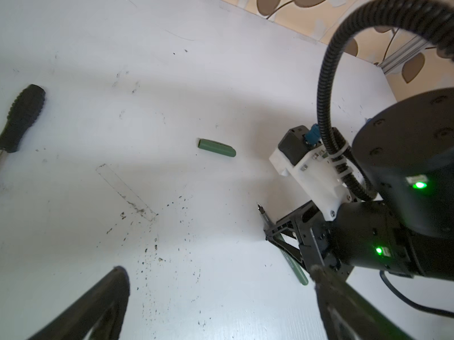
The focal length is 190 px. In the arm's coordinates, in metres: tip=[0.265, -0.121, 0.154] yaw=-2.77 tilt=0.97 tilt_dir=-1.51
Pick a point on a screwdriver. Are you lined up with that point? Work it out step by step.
Screwdriver: pixel (20, 118)
Where the gripper would land if lowered straight down: (169, 271)
Gap right in the picture ≈ -0.168 m
Gap up in the picture ≈ 0.135 m
Picture right, in the arm's axes = (cos(yaw), sin(yaw)) = (cos(-2.77), sin(-2.77)) = (-0.932, -0.363)
Picture up, in the arm's axes = (-sin(yaw), cos(yaw)) = (0.363, -0.932)
Move = gap right * picture right + gap up * picture up = -0.168 * (-0.932, -0.363) + 0.135 * (0.363, -0.932) = (0.206, -0.065) m
Goal = tip + move = (0.265, -0.121) + (0.206, -0.065) = (0.471, -0.186) m
Length of the move = sqrt(0.206^2 + (-0.065)^2) = 0.216 m
Lined up (within 0.02 m)? 0.216 >= 0.02, so no
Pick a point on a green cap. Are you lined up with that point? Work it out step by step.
Green cap: pixel (216, 148)
Where the gripper would land if lowered straight down: (169, 271)
Gap right in the picture ≈ 0.048 m
Gap up in the picture ≈ 0.152 m
Picture right, in the arm's axes = (cos(yaw), sin(yaw)) = (cos(-2.77), sin(-2.77)) = (-0.932, -0.363)
Picture up, in the arm's axes = (-sin(yaw), cos(yaw)) = (0.363, -0.932)
Move = gap right * picture right + gap up * picture up = 0.048 * (-0.932, -0.363) + 0.152 * (0.363, -0.932) = (0.010, -0.159) m
Goal = tip + move = (0.265, -0.121) + (0.010, -0.159) = (0.275, -0.280) m
Length of the move = sqrt(0.010^2 + (-0.159)^2) = 0.159 m
Lined up (within 0.02 m)? 0.159 >= 0.02, so no
